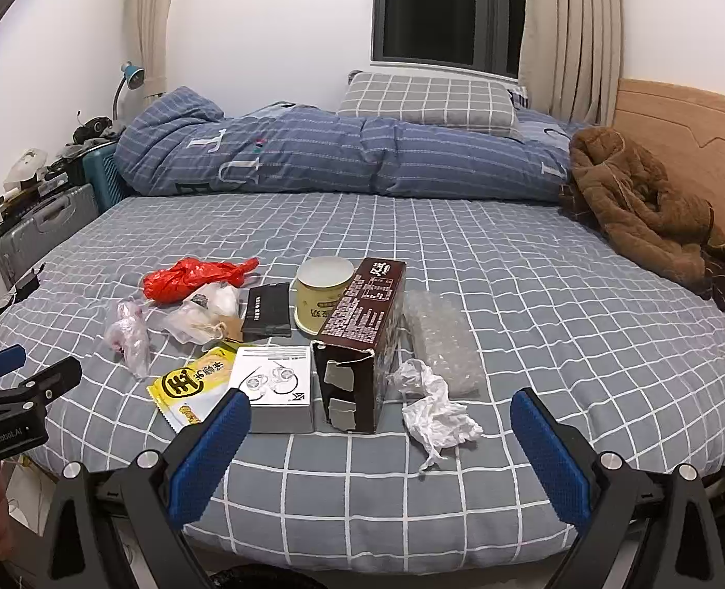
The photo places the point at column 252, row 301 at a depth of 415 mm.
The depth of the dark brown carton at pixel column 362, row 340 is 218 mm.
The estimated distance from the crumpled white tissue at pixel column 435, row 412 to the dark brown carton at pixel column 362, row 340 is 84 mm.
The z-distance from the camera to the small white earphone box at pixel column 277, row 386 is 244 mm.
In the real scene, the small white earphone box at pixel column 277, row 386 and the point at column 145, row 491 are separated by 196 mm, point to point.
